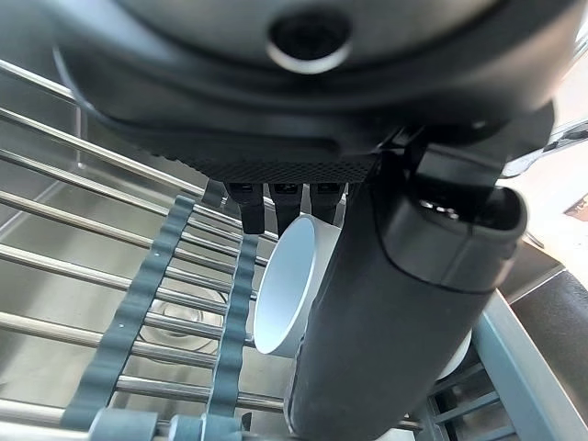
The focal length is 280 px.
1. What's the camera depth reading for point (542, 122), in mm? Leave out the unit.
54
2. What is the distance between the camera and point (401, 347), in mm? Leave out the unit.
67
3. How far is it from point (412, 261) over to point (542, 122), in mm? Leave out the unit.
37
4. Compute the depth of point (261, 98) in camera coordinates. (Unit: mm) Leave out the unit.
48
